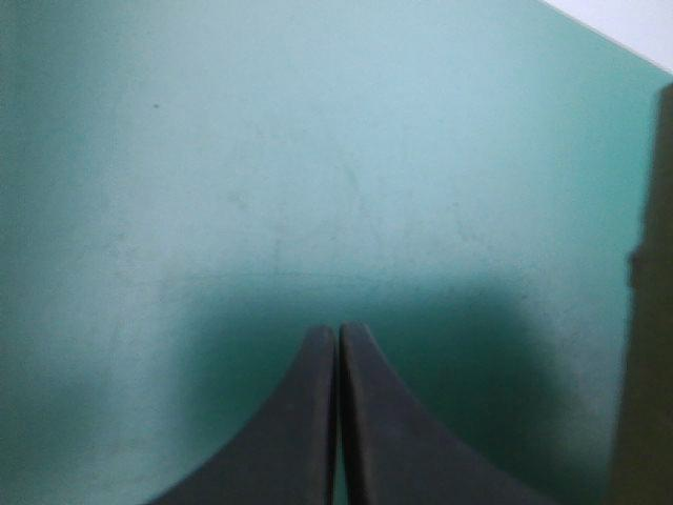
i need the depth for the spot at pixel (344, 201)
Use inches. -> 13.8 inches.
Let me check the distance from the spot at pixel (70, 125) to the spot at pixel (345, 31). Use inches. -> 8.0 inches.
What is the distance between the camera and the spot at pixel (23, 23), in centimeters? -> 27.2 centimeters.
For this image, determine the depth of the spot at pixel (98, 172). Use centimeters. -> 27.8 centimeters.
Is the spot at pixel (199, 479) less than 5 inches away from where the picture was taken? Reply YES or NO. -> YES.
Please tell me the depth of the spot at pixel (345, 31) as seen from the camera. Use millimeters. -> 381 millimeters.
